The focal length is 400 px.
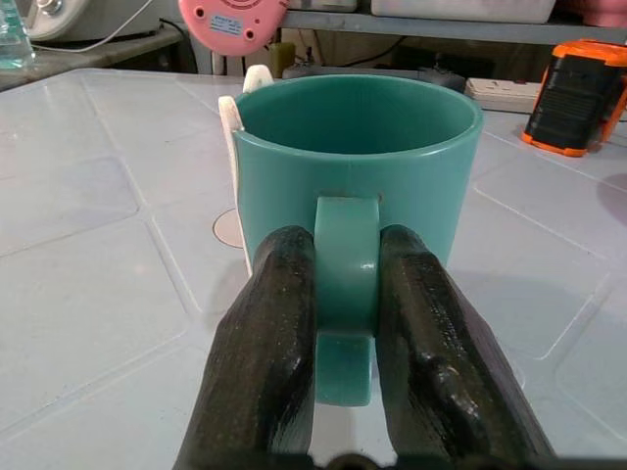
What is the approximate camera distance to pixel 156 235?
0.232m

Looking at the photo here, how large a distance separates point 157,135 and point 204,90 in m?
0.160

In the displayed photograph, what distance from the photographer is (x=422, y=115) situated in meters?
0.157

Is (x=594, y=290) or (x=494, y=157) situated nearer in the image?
(x=594, y=290)

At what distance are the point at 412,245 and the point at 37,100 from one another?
0.521m

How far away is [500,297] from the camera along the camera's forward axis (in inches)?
7.76

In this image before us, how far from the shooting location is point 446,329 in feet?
0.200

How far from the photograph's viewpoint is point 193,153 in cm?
33.3

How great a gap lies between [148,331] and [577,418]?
17.1cm

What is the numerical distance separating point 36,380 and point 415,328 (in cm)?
15.4

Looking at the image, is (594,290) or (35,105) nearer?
(594,290)

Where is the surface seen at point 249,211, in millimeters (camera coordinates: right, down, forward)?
(-20, -5, 125)

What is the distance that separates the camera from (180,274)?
20.3 cm

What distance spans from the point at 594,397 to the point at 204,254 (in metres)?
0.187

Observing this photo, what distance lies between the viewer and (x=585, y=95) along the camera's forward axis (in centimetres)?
33.0

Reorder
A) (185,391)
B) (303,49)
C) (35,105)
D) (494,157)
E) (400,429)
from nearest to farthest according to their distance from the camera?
(400,429) → (185,391) → (494,157) → (35,105) → (303,49)

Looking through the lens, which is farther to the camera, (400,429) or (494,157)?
(494,157)

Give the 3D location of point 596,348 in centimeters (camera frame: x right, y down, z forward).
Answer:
(12.3, 5.2, 17.2)

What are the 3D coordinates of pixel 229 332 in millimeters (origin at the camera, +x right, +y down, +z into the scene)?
(-13, 16, 63)

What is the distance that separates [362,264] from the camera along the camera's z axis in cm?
8.1

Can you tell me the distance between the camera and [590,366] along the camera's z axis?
0.164 m

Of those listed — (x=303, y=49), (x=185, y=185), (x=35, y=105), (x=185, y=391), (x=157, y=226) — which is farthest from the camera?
(x=303, y=49)

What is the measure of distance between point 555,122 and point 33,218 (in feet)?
1.349
